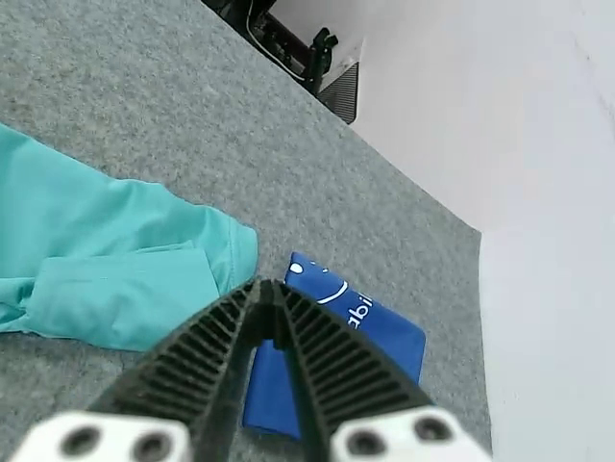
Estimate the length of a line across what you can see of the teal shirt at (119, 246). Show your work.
True size ≈ 12.9 cm
Edges: (105, 348), (130, 179)
Size in the image = sqrt((130 - 105)^2 + (348 - 179)^2) = 171 px
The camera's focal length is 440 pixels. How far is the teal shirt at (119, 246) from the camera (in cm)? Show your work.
Distance from the camera = focal length * true size / size in the image = 440 * 12.9 / 171 = 33.2 cm
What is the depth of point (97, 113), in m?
0.360
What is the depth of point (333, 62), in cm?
174.8
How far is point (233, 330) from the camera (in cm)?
10.9
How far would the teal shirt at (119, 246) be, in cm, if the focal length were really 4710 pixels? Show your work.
Distance from the camera = focal length * true size / size in the image = 4710 * 12.9 / 171 = 355.3 cm
